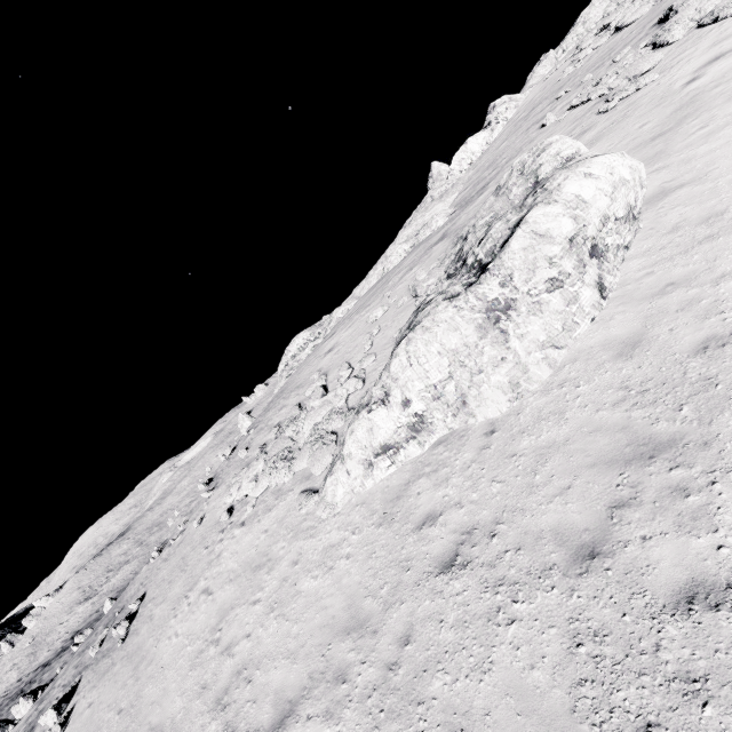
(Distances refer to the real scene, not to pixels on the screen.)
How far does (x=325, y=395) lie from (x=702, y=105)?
15.8 meters

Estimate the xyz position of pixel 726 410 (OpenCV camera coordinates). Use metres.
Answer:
(5.08, 0.62, 5.16)

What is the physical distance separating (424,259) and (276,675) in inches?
660

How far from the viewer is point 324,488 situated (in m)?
10.1

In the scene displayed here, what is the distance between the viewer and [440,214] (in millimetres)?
21391

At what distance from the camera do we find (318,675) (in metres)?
6.40

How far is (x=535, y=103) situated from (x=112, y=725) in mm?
37999

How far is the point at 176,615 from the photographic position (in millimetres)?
11375

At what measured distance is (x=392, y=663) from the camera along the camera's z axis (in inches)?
222

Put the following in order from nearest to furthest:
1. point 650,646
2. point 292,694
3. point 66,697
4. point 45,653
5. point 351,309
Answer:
1. point 650,646
2. point 292,694
3. point 66,697
4. point 351,309
5. point 45,653

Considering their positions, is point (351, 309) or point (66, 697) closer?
point (66, 697)

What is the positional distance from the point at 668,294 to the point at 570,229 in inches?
92.6

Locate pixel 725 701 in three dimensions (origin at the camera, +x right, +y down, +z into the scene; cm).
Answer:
(326, 305, 332)

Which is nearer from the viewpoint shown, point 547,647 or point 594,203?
point 547,647

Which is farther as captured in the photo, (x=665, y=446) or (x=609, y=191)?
(x=609, y=191)

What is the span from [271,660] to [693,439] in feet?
27.8

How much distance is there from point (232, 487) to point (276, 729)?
9599mm

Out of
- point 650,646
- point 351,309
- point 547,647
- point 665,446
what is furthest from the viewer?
point 351,309

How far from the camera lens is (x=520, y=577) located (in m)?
5.32

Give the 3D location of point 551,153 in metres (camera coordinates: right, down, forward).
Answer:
(6.52, -7.44, 12.84)

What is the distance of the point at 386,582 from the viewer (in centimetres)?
691

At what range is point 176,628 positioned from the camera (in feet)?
35.4

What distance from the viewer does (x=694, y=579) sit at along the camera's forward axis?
407 centimetres
